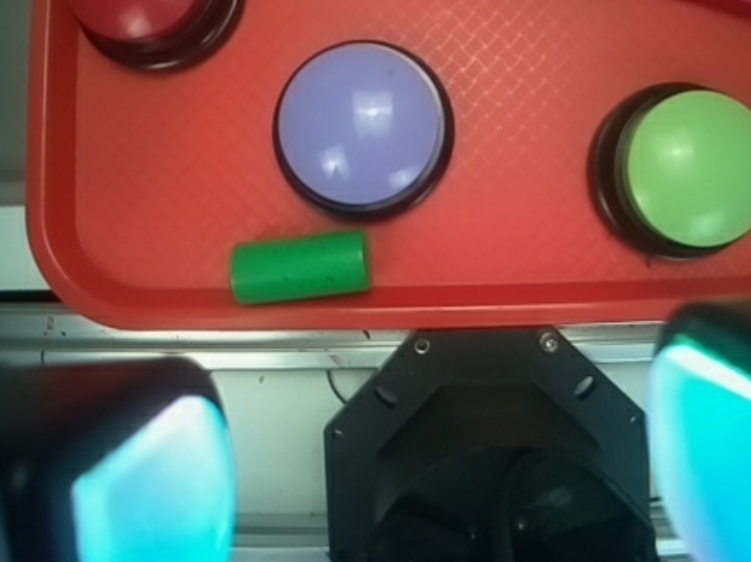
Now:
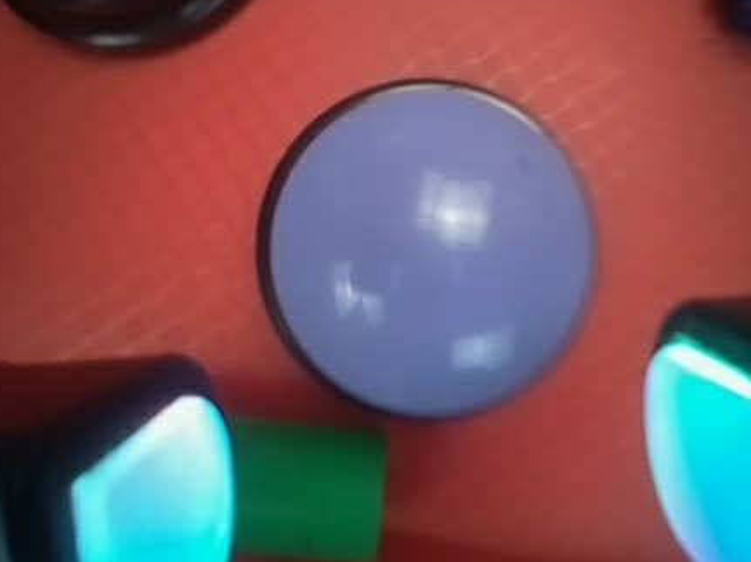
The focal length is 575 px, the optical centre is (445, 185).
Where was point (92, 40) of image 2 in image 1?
[157, 66]
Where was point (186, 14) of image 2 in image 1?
[205, 41]
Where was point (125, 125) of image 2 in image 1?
[188, 108]
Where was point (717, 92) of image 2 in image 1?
[513, 9]
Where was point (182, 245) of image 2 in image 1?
[236, 164]
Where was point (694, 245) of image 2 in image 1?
[516, 99]
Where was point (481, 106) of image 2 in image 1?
[368, 50]
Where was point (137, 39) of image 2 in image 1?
[182, 60]
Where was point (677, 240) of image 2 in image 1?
[505, 98]
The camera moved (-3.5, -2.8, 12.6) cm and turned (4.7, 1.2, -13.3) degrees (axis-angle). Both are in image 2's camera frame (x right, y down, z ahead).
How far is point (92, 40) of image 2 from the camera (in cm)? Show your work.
Same point in image 1: (157, 66)
Lens distortion: too large to triangulate
Depth: about 14.5 cm
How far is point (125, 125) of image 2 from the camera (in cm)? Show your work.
Same point in image 1: (188, 108)
Lens distortion: too large to triangulate
Depth: about 15.2 cm
